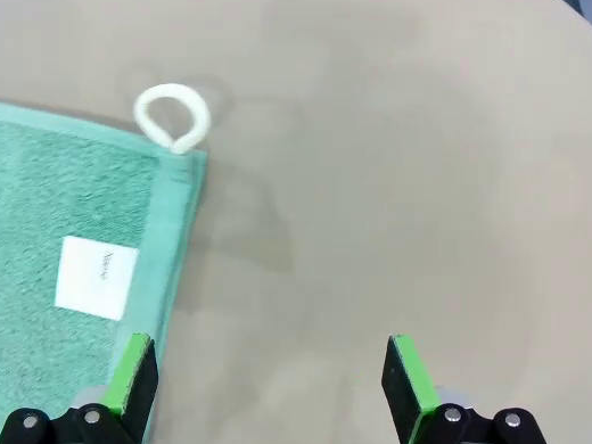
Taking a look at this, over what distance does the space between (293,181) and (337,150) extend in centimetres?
2.5

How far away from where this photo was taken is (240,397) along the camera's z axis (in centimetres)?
19.0

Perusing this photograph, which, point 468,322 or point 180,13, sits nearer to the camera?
point 180,13

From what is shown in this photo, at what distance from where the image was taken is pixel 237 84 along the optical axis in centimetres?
17.6

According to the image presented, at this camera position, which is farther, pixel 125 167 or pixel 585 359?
pixel 585 359

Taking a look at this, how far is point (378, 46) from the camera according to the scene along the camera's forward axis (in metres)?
0.188

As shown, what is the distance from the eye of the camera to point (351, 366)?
0.658 feet

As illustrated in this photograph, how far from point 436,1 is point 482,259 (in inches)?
5.64

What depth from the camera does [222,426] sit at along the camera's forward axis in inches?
7.46

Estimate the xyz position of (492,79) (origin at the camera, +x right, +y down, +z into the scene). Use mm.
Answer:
(111, -79, 204)

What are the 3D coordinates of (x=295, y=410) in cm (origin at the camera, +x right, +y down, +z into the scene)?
(0.0, 9.7, 19.7)

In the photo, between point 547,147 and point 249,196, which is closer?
point 249,196

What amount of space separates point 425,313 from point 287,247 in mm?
83

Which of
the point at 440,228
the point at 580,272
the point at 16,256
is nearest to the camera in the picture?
the point at 16,256

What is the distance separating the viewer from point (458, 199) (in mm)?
205

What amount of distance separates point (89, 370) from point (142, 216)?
0.263 ft

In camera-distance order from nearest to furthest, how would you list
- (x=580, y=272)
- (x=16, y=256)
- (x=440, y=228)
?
(x=16, y=256) < (x=440, y=228) < (x=580, y=272)

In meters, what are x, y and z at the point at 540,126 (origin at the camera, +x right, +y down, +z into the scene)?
(0.148, -0.056, 0.215)

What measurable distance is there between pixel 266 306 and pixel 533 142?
7.03 inches

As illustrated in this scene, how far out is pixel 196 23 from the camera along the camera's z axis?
16.9cm

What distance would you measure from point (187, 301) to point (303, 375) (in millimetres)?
68

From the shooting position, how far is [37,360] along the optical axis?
0.542ft

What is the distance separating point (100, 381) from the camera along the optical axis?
17.3cm
